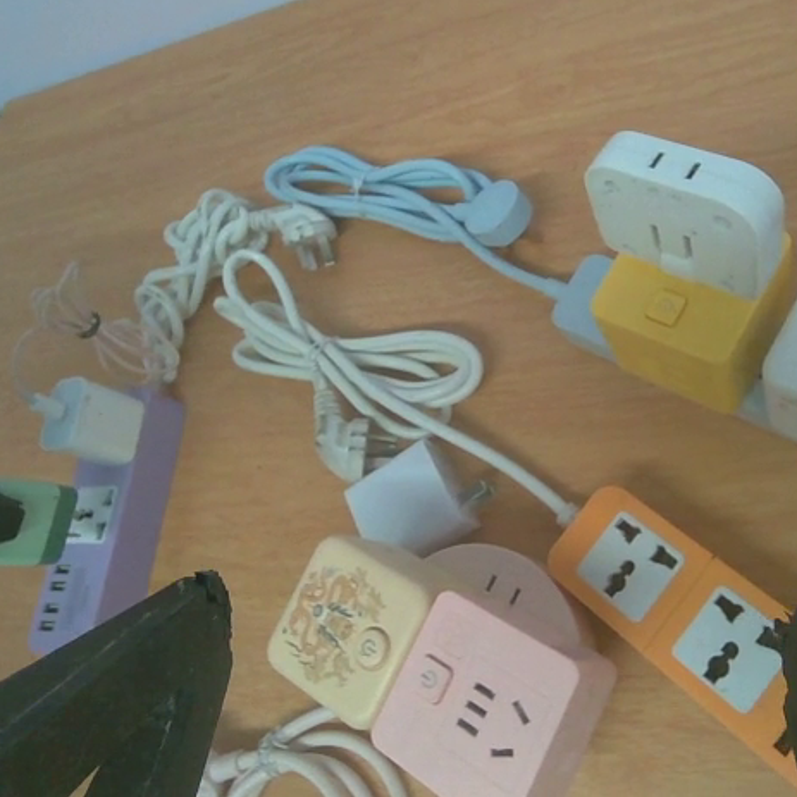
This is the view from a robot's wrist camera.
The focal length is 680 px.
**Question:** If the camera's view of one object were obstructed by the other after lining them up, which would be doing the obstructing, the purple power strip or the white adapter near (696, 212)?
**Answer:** the white adapter

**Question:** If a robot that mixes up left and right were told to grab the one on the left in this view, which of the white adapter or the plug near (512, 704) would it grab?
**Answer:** the white adapter

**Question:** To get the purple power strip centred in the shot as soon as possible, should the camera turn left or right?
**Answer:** left

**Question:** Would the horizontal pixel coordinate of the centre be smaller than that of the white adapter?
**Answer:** yes

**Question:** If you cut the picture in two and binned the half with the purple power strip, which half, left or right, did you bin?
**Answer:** left

